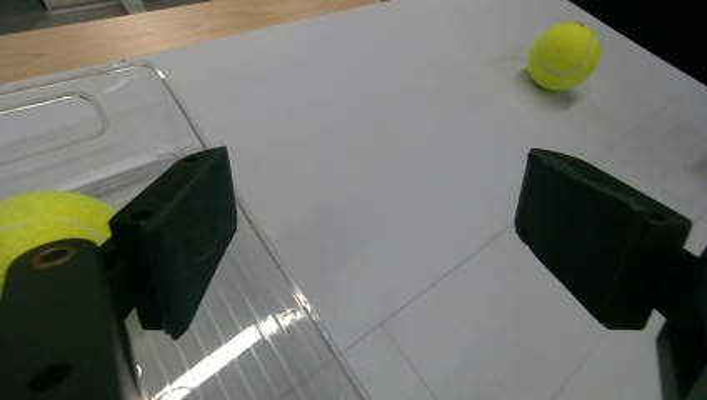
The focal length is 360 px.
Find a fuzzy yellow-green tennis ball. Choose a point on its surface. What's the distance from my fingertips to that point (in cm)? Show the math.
Where the fingertips would meet: pixel (369, 184), depth ~ 10.8 cm
Fuzzy yellow-green tennis ball: pixel (566, 50), depth ~ 35.1 cm
Forward = object depth - fingertip depth = 35.1 - 10.8 = 24.3 cm
Right of the fingertips ~ 20.3 cm
Down from the fingertips ~ -14.2 cm
Distance = sqrt(forward**2 + right**2 + down**2) = sqrt(24.3**2 + 20.3**2 + (-14.2)**2) = 34.7 cm
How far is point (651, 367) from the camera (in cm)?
23.4
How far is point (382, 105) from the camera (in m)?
0.331
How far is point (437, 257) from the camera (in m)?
0.249
